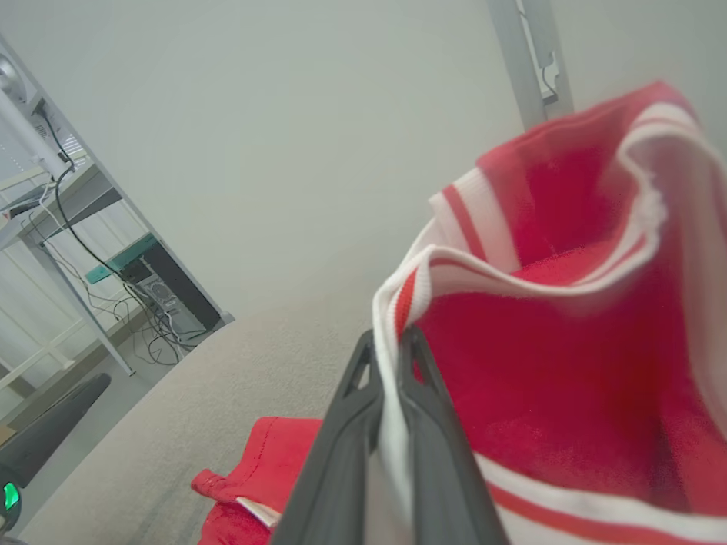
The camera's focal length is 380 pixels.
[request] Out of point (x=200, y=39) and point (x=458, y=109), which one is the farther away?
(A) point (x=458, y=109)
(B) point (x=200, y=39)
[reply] (B)
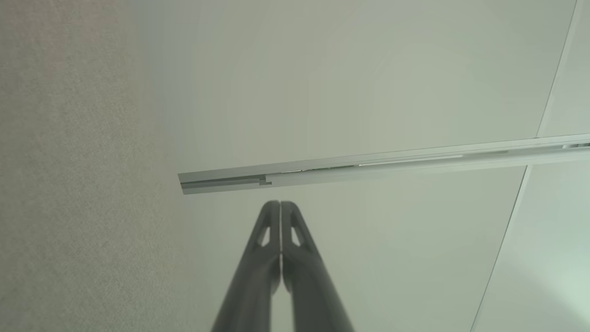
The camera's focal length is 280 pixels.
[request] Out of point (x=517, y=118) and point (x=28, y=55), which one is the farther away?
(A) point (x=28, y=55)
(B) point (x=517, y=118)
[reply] (B)
